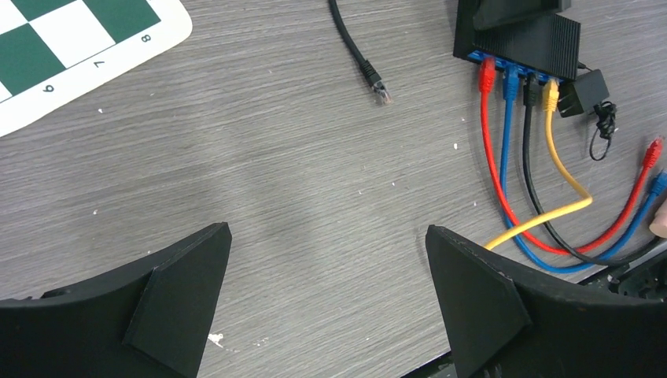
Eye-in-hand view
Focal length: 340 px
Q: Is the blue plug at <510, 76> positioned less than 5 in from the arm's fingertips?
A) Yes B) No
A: B)
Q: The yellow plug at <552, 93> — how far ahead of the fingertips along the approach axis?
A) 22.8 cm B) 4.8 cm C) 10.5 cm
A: A)
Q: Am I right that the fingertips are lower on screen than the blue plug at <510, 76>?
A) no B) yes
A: B)
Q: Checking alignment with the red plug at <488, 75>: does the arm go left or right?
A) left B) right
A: B)
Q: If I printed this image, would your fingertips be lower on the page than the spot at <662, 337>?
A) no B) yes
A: A)
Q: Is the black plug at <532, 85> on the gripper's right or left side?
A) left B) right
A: B)
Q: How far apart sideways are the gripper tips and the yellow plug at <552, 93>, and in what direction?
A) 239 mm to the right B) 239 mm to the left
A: A)
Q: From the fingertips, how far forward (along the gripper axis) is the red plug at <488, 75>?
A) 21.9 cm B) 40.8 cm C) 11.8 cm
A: A)
